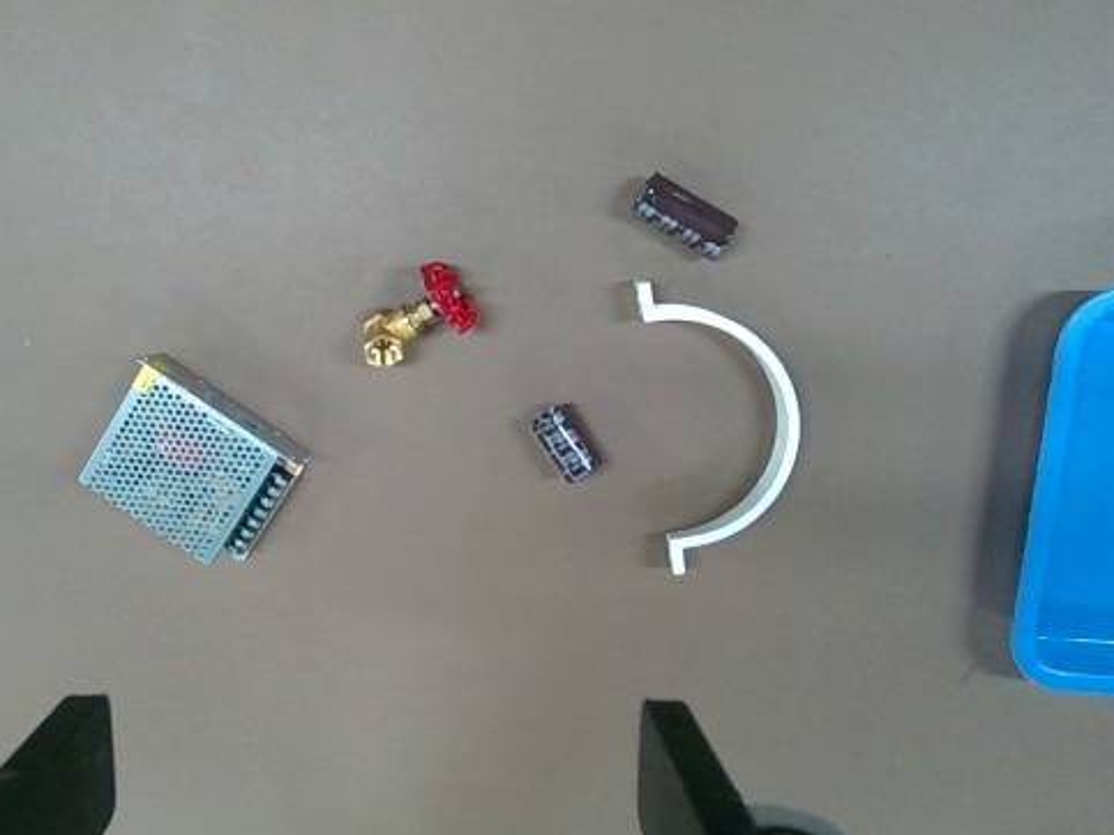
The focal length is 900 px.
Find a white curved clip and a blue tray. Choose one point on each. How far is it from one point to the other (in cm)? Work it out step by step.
White curved clip: pixel (764, 492), depth ~ 58.4 cm
Blue tray: pixel (1087, 614), depth ~ 59.8 cm
Offset in the image plane ~ 24.0 cm
Depth offset = 59.8 - 58.4 = 1.4 cm
Distance = sqrt(offset in the image plane**2 + depth offset**2) = sqrt(24.0**2 + 1.4**2) = 24.0 cm
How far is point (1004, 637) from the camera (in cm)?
60.9
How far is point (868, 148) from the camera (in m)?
0.56
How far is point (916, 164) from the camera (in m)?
0.56
